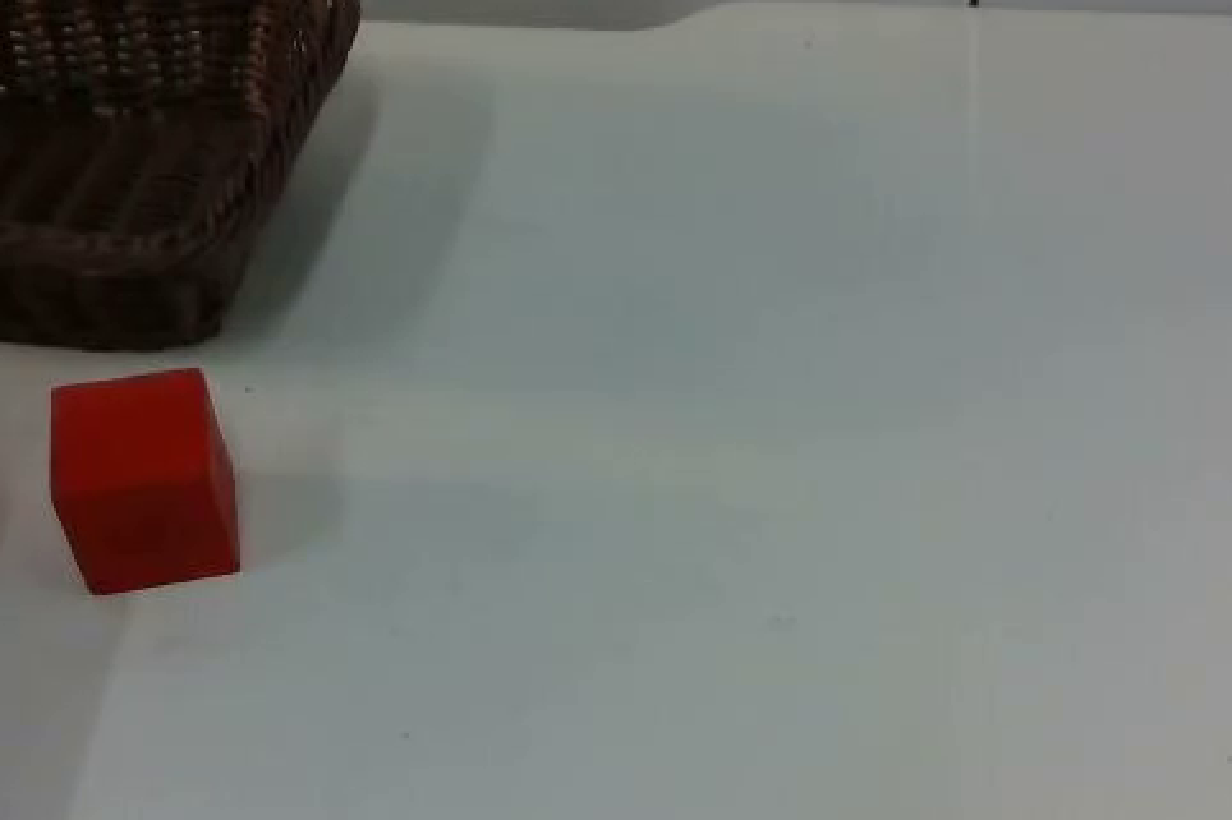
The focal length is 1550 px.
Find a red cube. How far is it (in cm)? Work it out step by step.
Location: (149, 476)
Opposite edges: (126, 379), (157, 586)
Span in the image = sqrt((157 - 126)^2 + (586 - 379)^2) = 209 px
Physical span ≈ 6.6 cm
Depth = focal length * physical span / span in the image = 1550 * 6.6 / 209 = 48.9 cm
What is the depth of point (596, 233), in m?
0.622
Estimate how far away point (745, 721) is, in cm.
46.4
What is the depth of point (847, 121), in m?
0.666
